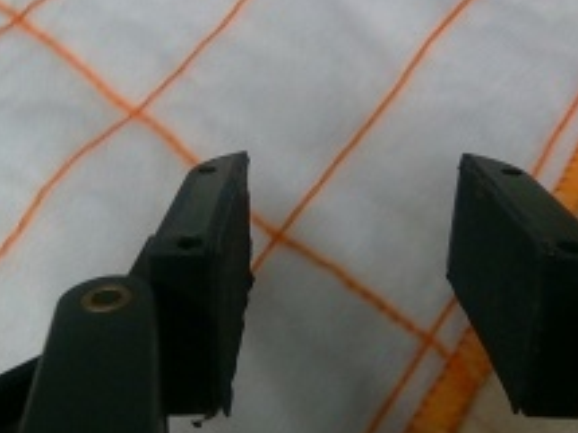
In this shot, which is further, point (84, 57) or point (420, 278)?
point (84, 57)

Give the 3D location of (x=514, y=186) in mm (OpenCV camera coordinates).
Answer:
(33, -4, 84)

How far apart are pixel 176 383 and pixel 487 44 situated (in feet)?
0.36

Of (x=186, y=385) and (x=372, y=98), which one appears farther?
(x=372, y=98)

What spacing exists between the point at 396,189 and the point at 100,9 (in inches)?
3.63

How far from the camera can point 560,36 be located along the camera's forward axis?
139 mm

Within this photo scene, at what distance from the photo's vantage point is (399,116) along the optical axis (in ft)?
0.43

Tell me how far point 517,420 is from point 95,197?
0.10 m

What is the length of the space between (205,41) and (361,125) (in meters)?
0.05

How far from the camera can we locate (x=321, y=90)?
13.7 cm

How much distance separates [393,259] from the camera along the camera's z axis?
0.12 metres

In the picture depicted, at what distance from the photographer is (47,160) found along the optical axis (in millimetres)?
133

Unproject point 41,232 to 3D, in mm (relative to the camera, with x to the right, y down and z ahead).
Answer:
(-53, 3, 126)

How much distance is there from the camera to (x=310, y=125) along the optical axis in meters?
0.13

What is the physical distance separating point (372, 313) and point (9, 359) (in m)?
0.07

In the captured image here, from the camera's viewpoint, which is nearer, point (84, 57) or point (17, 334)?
point (17, 334)

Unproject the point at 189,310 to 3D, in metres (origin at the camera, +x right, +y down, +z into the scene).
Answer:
(-0.012, 0.012, 0.073)

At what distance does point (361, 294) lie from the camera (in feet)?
0.38

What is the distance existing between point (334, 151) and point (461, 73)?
3.7cm

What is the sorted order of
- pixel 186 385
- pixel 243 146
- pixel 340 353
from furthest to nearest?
pixel 243 146
pixel 340 353
pixel 186 385

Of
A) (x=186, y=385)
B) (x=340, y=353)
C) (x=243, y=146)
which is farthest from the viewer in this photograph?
(x=243, y=146)

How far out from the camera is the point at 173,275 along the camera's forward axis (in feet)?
0.24

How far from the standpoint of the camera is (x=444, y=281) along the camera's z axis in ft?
0.38
